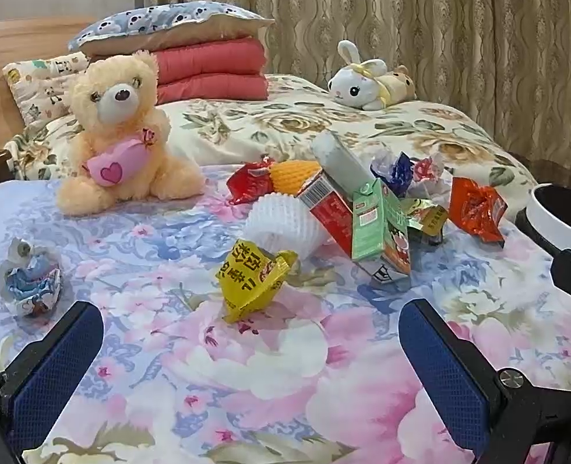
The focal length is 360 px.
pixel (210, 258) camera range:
34.4 centimeters
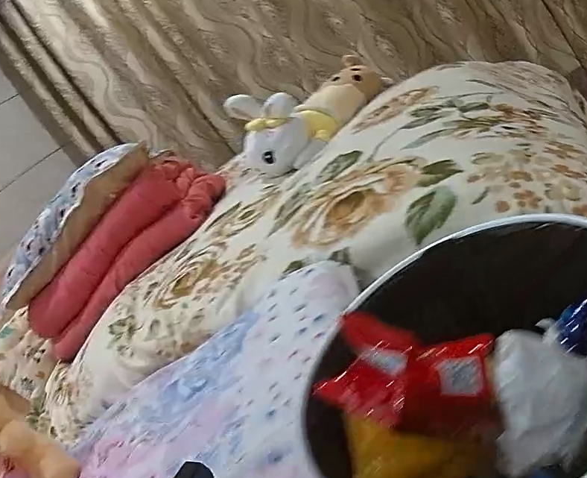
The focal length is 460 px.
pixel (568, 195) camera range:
38.4 centimeters
